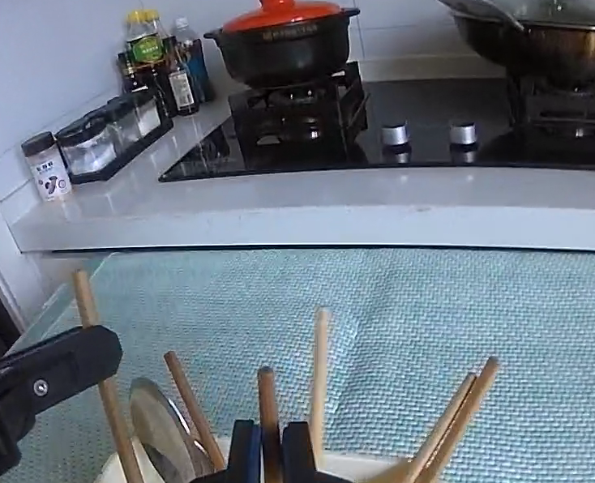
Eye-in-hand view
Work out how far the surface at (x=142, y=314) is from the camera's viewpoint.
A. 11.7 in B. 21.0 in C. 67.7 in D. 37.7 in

B

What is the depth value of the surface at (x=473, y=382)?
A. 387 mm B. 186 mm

B

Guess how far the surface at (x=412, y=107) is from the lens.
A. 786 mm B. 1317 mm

A

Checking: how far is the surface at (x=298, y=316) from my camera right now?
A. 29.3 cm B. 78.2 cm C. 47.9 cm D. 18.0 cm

C

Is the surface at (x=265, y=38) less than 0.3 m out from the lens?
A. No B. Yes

A

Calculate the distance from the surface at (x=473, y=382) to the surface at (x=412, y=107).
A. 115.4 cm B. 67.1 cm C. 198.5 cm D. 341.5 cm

B

